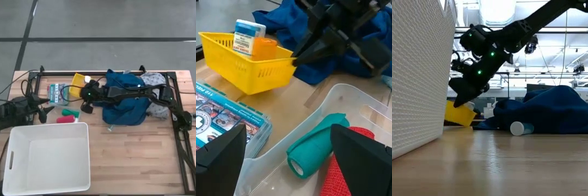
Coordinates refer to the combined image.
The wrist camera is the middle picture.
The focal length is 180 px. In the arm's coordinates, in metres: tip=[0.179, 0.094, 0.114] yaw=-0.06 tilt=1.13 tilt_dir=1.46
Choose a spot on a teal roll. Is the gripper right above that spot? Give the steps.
Teal roll: at (316, 149)
Going straight down, the gripper lands at: (270, 194)
Offset right in the picture ≈ 0.048 m
Offset up in the picture ≈ 0.038 m
Picture right, in the arm's axes = (cos(yaw), sin(yaw)) = (cos(-0.06), sin(-0.06)) = (0.998, -0.060)
Picture up, in the arm's axes = (-sin(yaw), cos(yaw)) = (0.060, 0.998)
Move = offset right × picture right + offset up × picture up = 0.048 × (0.998, -0.060) + 0.038 × (0.060, 0.998) = (0.050, 0.035) m
New position = tip + move = (0.179, 0.094) + (0.050, 0.035) = (0.229, 0.129) m
Distance to move = √(0.050² + 0.035²) = 0.061 m
Lined up (within 0.02 m)? 0.061 ≥ 0.02, so no
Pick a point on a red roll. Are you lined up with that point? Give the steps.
Red roll: at (334, 180)
Going straight down, the gripper lands at: (270, 194)
Offset right in the picture ≈ 0.067 m
Offset up in the picture ≈ 0.009 m
Picture right, in the arm's axes = (cos(yaw), sin(yaw)) = (cos(-0.06), sin(-0.06)) = (0.998, -0.060)
Picture up, in the arm's axes = (-sin(yaw), cos(yaw)) = (0.060, 0.998)
Move = offset right × picture right + offset up × picture up = 0.067 × (0.998, -0.060) + 0.009 × (0.060, 0.998) = (0.067, 0.005) m
New position = tip + move = (0.179, 0.094) + (0.067, 0.005) = (0.246, 0.099) m
Distance to move = √(0.067² + 0.005²) = 0.067 m
Lined up (within 0.02 m)? 0.067 ≥ 0.02, so no
